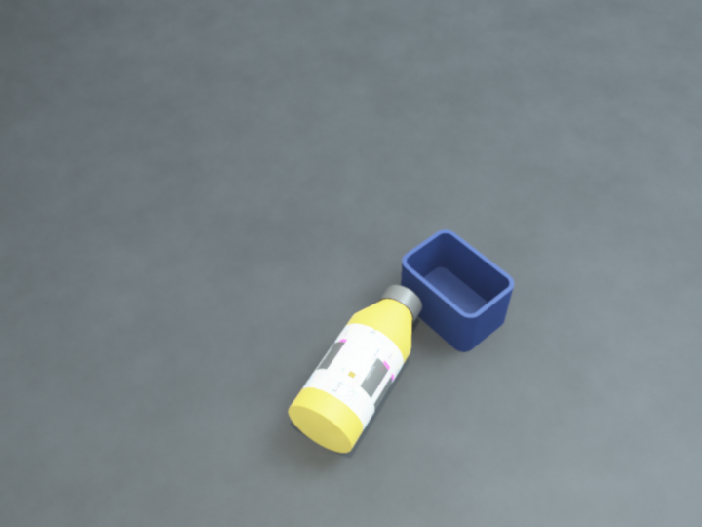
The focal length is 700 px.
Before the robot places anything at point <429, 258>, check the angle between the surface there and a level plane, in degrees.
90 degrees.
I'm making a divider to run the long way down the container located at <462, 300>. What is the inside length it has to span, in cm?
6.8 cm.
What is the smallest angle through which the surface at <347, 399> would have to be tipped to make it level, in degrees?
28 degrees.
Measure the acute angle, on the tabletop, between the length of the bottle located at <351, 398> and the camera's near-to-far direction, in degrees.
31 degrees.
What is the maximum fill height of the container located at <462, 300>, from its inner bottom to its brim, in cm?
4.1 cm.
